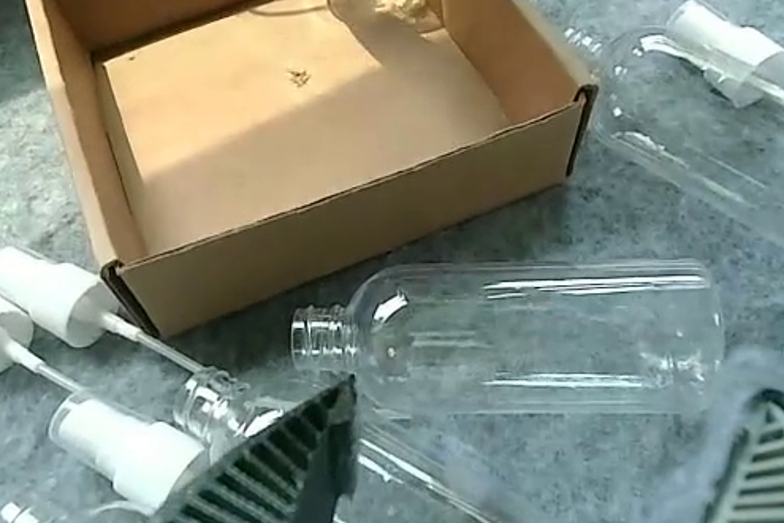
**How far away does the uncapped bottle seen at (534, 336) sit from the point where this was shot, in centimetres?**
The depth is 22.0 centimetres.

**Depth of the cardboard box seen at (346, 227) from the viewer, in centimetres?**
I'd estimate 21.5 centimetres.

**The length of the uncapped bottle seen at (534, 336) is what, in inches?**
close to 5.2 inches

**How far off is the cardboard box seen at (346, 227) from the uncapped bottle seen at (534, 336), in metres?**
My estimate is 0.067 metres.

